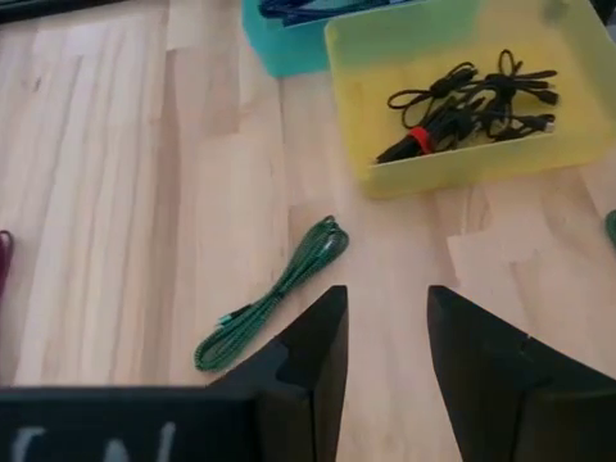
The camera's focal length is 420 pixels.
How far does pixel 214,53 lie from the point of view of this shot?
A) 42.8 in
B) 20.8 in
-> B
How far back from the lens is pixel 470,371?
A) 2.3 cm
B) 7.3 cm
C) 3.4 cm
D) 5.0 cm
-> B
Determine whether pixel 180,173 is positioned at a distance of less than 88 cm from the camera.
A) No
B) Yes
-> B
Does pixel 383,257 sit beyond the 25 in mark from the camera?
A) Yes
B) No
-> B
